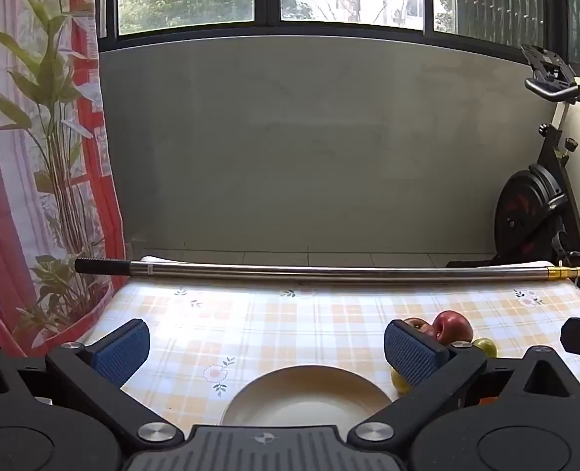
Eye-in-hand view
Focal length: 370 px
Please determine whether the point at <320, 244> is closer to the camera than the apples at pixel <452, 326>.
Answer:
Nope.
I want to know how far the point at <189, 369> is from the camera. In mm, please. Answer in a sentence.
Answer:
The depth of the point at <189, 369> is 453 millimeters.
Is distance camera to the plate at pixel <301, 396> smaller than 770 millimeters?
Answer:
Yep.
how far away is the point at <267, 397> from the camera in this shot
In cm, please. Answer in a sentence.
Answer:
From where the picture was taken, the point at <267, 397> is about 40.9 centimeters away.
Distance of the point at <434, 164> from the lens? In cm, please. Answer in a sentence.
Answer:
The distance between the lens and the point at <434, 164> is 154.4 centimeters.
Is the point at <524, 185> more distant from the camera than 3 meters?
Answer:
Nope.
